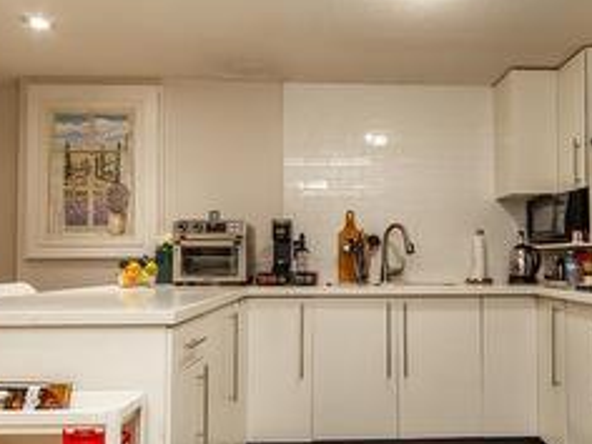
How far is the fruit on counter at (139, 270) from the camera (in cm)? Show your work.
Edge pixels: (118, 274), (156, 274)
Real size ~ 19.2 cm
Size in pixels = 156 - 118 = 38 px
Focal length ~ 500 px
Distance = focal length * real size / size in pixels = 500 * 19.2 / 38 = 252.6 cm
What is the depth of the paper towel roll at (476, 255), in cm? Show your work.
Edge pixels: (478, 228), (478, 283)
Real size ~ 35.4 cm
Size in pixels = 283 - 228 = 55 px
Distance = focal length * real size / size in pixels = 500 * 35.4 / 55 = 321.8 cm
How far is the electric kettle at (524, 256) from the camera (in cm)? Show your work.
Edge pixels: (522, 230), (519, 282)
Real size ~ 33.8 cm
Size in pixels = sqrt((522 - 519)**2 + (282 - 230)**2) = 52 px
Distance = focal length * real size / size in pixels = 500 * 33.8 / 52 = 325.0 cm
